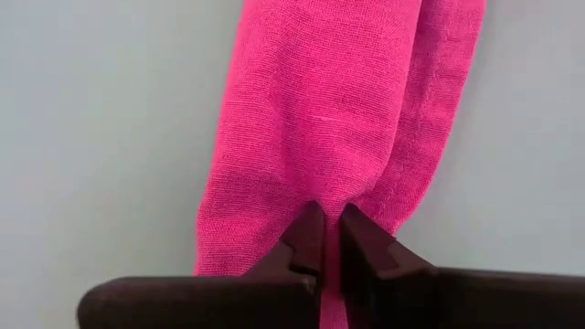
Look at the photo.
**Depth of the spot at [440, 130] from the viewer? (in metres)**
0.117

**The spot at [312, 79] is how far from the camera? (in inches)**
4.2

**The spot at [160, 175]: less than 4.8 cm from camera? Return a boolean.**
False

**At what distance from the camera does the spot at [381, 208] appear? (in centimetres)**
11.5

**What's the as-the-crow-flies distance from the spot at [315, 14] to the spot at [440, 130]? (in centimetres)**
6.5

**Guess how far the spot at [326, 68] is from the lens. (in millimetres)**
106

